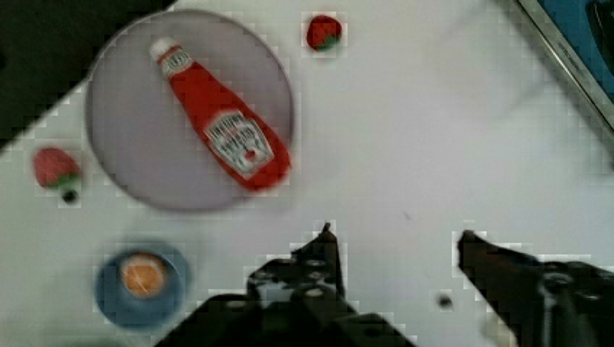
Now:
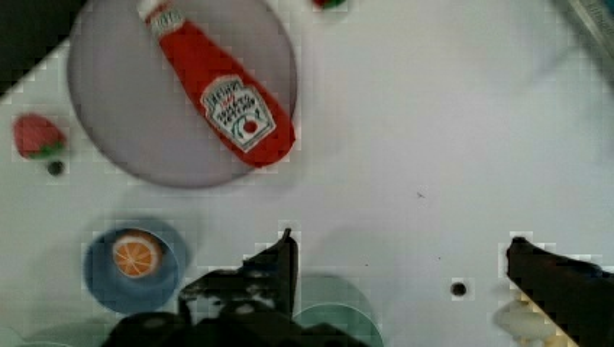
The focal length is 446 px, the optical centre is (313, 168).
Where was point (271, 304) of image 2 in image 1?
on the gripper
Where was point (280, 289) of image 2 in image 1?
on the gripper
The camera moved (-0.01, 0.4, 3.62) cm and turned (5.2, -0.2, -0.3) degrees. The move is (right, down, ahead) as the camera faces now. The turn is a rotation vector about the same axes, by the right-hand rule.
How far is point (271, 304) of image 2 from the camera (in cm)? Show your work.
In image 1: it moves with the camera, so can't triangulate
Estimated depth ≈ 10.6 cm
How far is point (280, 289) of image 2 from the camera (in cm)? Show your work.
In image 1: it moves with the camera, so can't triangulate
Estimated depth ≈ 11.3 cm
